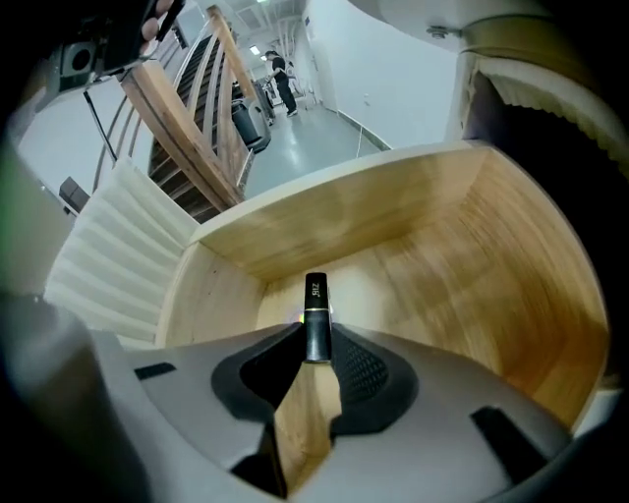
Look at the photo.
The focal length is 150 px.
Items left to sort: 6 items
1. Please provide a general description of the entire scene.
A grey gripper with black fingertips is holding a small object above an open container. Beyond the container, a corridor with white walls and a grey floor is visible, with a staircase on the left. A person in dark clothing is standing in the background.
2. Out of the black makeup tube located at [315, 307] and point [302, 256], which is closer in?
black makeup tube located at [315, 307]
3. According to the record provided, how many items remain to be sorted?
6 items
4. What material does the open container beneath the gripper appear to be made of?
Light-coloured wood.
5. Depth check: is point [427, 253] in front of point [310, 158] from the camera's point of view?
Yes
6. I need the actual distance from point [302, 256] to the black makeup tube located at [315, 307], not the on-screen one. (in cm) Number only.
5.1
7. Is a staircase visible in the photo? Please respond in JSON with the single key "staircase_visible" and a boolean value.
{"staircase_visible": true}
